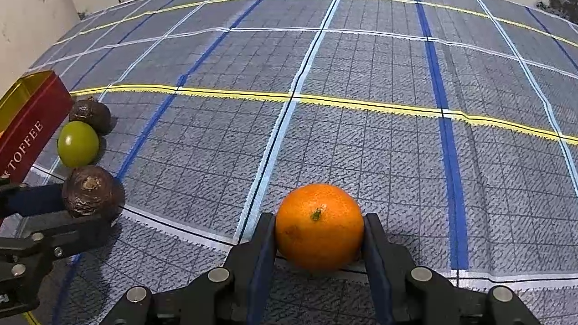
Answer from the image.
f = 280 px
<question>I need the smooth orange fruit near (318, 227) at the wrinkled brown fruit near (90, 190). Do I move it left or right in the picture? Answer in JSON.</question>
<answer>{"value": "left"}</answer>
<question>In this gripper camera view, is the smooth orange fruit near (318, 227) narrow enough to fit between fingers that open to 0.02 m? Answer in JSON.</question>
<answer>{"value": false}</answer>
